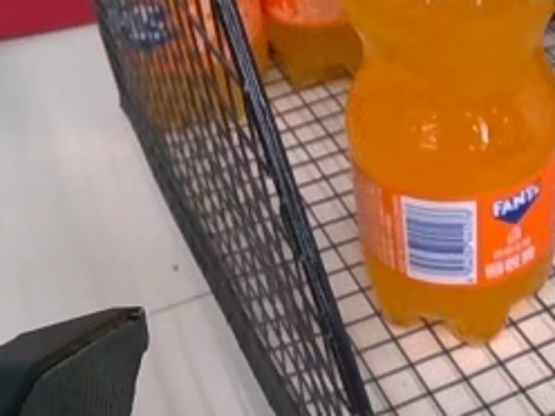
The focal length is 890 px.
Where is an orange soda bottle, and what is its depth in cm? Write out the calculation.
Pixel: (453, 59)
Edge pixels: (361, 53), (547, 53)
Size in the image = 547 - 361 = 186 px
True size ≈ 4.9 cm
Distance = focal length * true size / size in the image = 890 * 4.9 / 186 = 23.4 cm
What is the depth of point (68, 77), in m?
0.42
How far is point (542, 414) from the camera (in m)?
0.26
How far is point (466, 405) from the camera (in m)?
0.27
